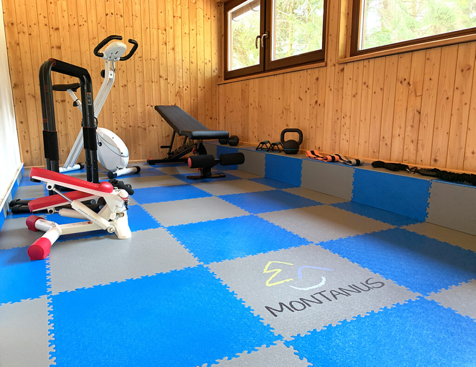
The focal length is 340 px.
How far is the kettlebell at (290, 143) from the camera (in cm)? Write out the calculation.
Edge pixels: (291, 128), (291, 154)
Real size: about 33.2 cm
Size in pixels = 154 - 128 = 26 px
Distance from the camera = focal length * real size / size in pixels = 340 * 33.2 / 26 = 434.2 cm
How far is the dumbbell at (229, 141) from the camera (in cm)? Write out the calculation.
Edge pixels: (218, 140), (239, 140)
Real size: about 33.3 cm
Size in pixels = 239 - 218 = 21 px
Distance from the camera = focal length * real size / size in pixels = 340 * 33.3 / 21 = 539.1 cm
